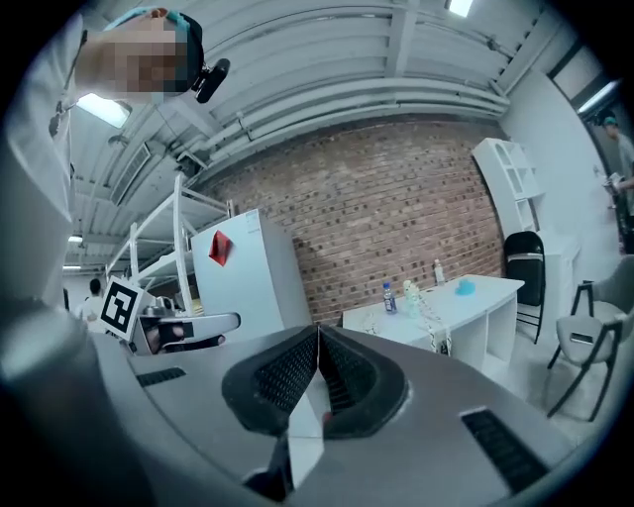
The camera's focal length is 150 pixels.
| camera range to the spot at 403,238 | 1.14 metres |
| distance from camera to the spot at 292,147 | 1.32 metres |
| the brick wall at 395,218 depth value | 1.15 metres |
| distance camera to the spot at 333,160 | 1.25 metres |
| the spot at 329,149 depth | 1.26 metres |
